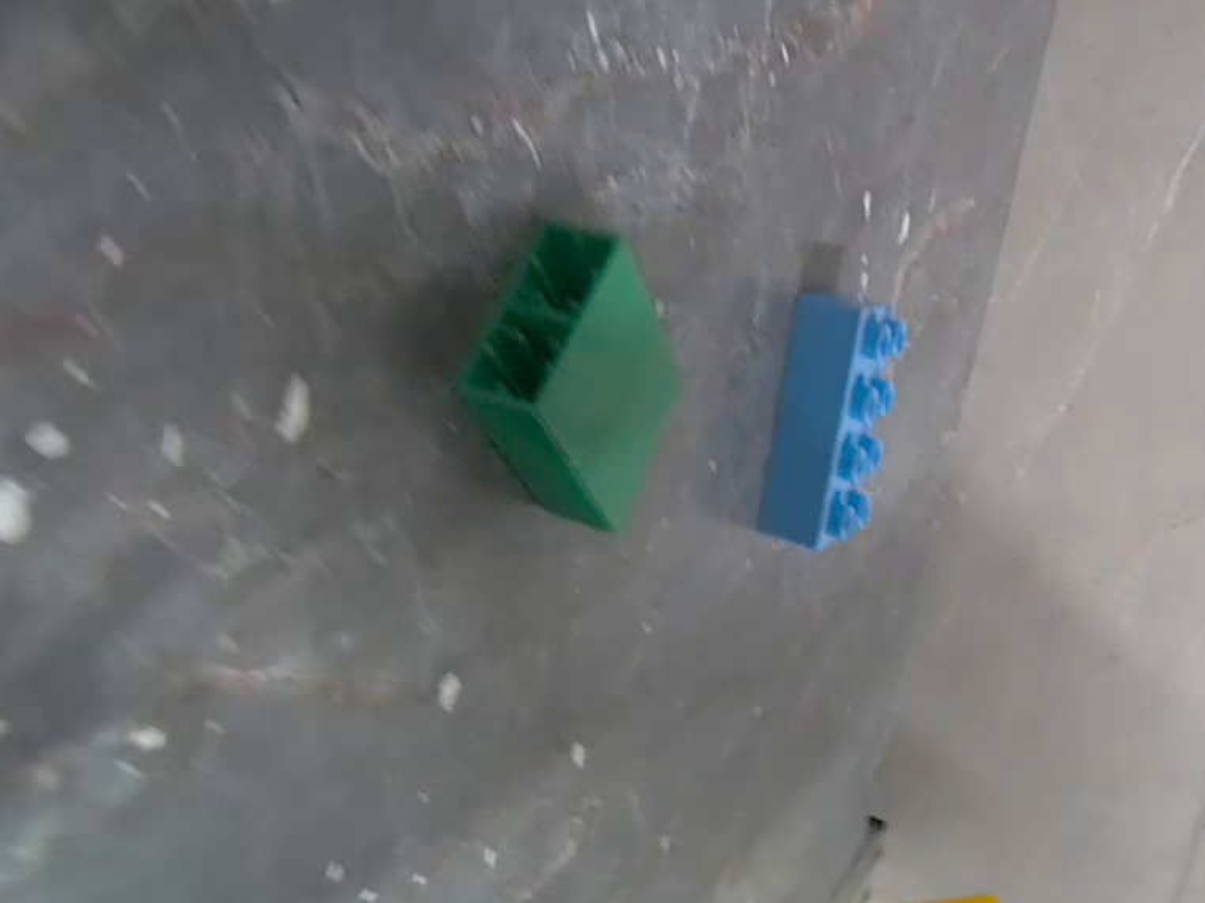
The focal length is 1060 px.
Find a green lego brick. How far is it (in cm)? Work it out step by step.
Pixel: (576, 380)
Edge pixels: (526, 499), (622, 241)
Span in the image = sqrt((622 - 526)^2 + (499 - 241)^2) = 275 px
Physical span: about 4.3 cm
Depth = focal length * physical span / span in the image = 1060 * 4.3 / 275 = 16.6 cm
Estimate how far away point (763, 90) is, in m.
0.228
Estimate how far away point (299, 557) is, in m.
0.139
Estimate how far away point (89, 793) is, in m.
0.120
